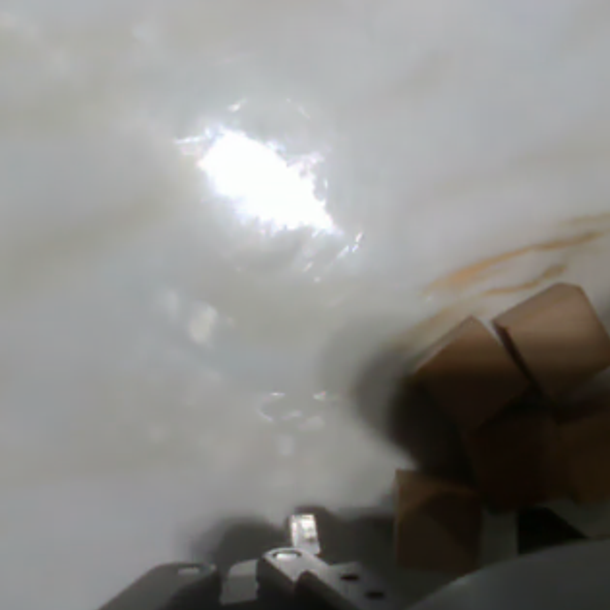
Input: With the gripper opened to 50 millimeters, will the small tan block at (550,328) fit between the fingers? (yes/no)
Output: Yes
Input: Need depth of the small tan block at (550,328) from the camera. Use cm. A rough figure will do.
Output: Roughly 21 centimeters
